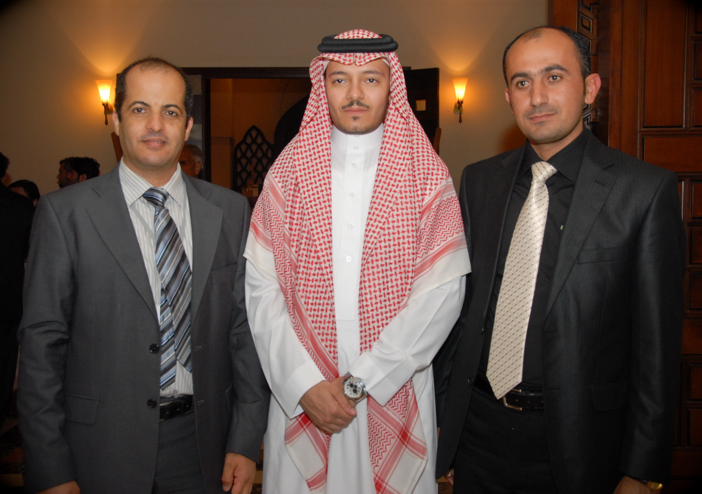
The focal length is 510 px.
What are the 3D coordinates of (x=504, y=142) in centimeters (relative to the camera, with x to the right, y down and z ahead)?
(165, -112, 549)

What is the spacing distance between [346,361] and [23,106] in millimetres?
5624

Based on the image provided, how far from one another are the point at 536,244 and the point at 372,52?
31.5 inches

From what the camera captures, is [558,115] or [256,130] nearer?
[558,115]

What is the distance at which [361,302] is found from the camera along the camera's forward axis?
62.1 inches

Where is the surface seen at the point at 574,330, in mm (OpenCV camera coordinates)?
(607, 225, 1386)

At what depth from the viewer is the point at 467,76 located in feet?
17.9

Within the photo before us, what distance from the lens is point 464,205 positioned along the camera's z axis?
1760mm

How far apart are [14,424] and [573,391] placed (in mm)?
3636

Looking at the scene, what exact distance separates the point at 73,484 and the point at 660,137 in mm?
2636

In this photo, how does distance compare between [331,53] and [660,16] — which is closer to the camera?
[331,53]

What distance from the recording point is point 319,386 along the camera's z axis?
58.0 inches

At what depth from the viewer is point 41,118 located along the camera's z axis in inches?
219

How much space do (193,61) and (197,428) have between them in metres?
4.88

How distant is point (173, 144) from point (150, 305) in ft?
1.63

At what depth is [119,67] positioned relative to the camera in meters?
5.52

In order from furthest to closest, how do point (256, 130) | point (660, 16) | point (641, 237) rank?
point (256, 130) > point (660, 16) > point (641, 237)

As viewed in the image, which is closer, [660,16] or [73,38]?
[660,16]

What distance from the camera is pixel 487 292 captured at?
154 centimetres

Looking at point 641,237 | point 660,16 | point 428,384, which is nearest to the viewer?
point 641,237

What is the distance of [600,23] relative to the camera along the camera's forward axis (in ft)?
8.11

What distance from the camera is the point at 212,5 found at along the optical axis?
541 centimetres

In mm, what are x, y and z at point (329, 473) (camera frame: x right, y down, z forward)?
(-66, 686, 1547)
